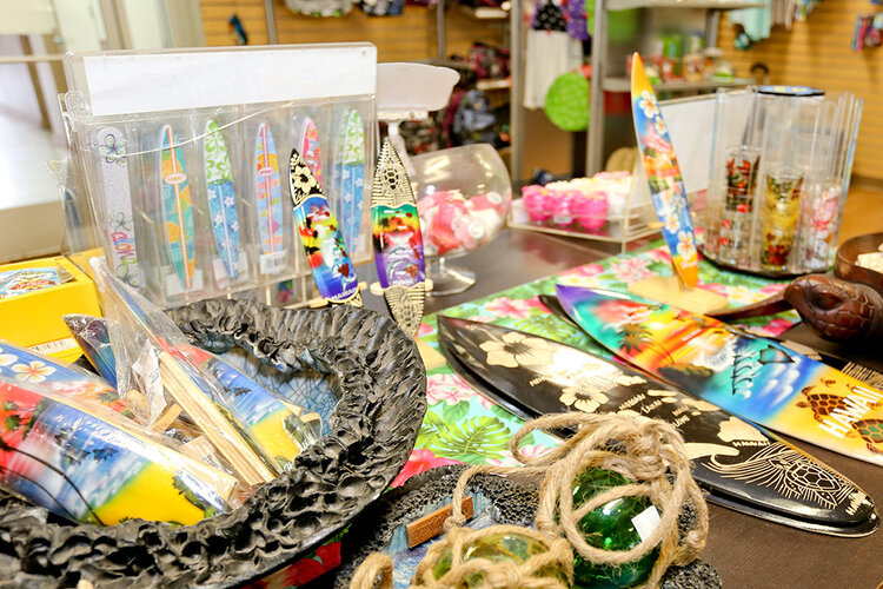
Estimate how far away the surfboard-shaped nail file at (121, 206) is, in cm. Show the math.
Opposite edges: (108, 126), (126, 282)
Actual size ≈ 21.9 cm
Size in pixels = √((126 - 108)² + (282 - 126)²) = 157 px
Focal length ≈ 650 px
Depth = focal length · actual size / size in pixels = 650 · 21.9 / 157 = 90.7 cm
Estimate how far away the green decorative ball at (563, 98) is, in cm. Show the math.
Opposite edges: (570, 71), (570, 132)
Actual size ≈ 37.6 cm
Size in pixels = 132 - 71 = 61 px
Depth = focal length · actual size / size in pixels = 650 · 37.6 / 61 = 400.7 cm
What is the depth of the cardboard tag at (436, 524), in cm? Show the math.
Opposite edges: (406, 538), (473, 506)
Actual size ≈ 6.7 cm
Size in pixels = √((473 - 406)² + (538 - 506)²) = 74 px
Depth = focal length · actual size / size in pixels = 650 · 6.7 / 74 = 58.9 cm
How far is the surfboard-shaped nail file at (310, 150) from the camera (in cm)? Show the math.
Opposite edges: (312, 119), (317, 181)
Actual size ≈ 9.8 cm
Size in pixels = √((317 - 312)² + (181 - 119)²) = 62 px
Depth = focal length · actual size / size in pixels = 650 · 9.8 / 62 = 102.7 cm
